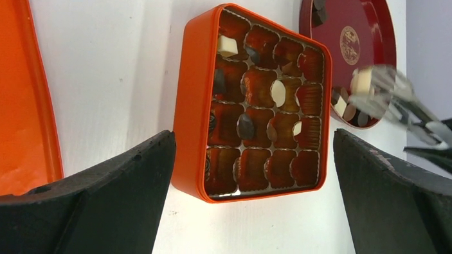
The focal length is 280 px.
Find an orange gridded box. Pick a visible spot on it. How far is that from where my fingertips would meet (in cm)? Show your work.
Where the fingertips would meet: at (253, 135), depth ≈ 14.9 cm
Orange gridded box: at (233, 168), depth ≈ 27.3 cm
Ahead = object depth - fingertip depth = 27.3 - 14.9 = 12.4 cm
Right of the fingertips ≈ -2.2 cm
Down from the fingertips ≈ 4.8 cm
Distance = √(ahead² + right² + down²) = √(12.4² + (-2.2)² + 4.8²) = 13.5 cm
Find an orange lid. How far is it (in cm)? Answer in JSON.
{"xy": [20, 161], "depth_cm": 19.4}
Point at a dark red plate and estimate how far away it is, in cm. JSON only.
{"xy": [355, 32], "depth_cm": 52.4}
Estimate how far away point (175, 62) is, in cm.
28.0
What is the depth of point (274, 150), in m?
0.314
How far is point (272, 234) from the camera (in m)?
0.363
